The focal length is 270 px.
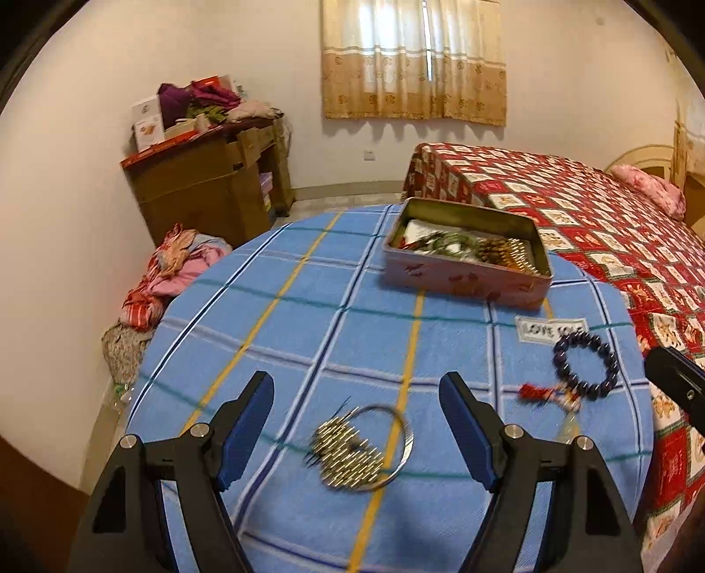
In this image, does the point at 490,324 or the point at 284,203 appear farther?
the point at 284,203

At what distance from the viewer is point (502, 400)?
19.1 centimetres

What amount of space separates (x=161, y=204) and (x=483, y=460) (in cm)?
143.7

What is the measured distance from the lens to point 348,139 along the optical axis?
188.4cm

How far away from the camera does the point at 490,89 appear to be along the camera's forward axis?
1.457 meters

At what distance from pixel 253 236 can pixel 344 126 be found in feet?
4.175

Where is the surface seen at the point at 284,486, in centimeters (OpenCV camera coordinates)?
(-4.8, 12.4, 15.0)

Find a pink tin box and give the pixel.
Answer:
(466, 277)

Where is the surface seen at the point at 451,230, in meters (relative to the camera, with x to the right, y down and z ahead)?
(0.147, -0.112, 0.388)

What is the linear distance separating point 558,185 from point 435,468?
1.007m

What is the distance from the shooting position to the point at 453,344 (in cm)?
24.3

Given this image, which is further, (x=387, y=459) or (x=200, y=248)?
(x=200, y=248)

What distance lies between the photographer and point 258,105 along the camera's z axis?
3.873 feet

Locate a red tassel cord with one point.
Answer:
(535, 392)

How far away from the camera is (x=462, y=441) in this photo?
0.274 ft

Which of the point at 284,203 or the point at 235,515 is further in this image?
the point at 284,203

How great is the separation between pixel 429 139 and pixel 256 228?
158.7cm

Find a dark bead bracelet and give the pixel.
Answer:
(586,363)

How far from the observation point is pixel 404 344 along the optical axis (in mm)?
248

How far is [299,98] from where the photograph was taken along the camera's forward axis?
1.608 meters

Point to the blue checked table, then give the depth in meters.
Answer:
(308, 318), 0.281 meters
